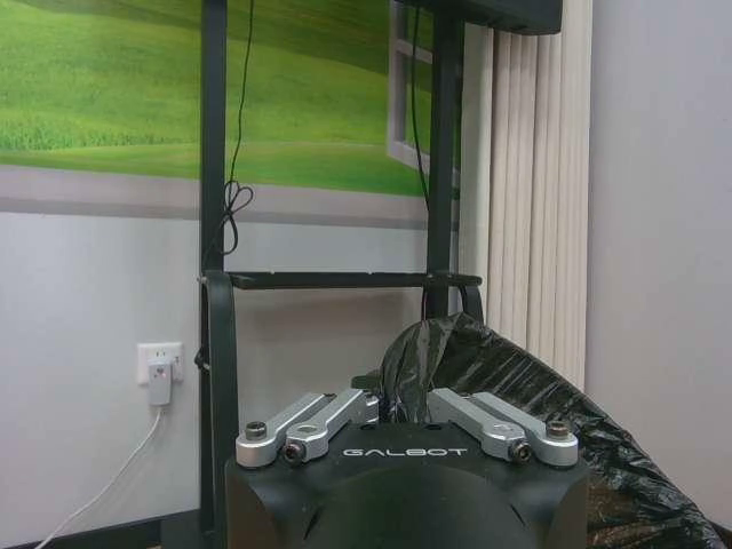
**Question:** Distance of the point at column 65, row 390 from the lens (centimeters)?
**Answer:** 87.5cm

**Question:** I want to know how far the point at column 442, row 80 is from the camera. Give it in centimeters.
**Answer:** 104.3cm

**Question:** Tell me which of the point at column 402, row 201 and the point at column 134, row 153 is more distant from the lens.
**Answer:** The point at column 402, row 201

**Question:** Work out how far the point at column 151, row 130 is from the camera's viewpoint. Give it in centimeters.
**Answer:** 90.8cm

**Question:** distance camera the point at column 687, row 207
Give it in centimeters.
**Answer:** 103.8cm

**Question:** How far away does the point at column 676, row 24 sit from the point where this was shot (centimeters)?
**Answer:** 105.0cm

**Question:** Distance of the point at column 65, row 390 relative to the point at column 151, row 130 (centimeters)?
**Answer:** 54.2cm

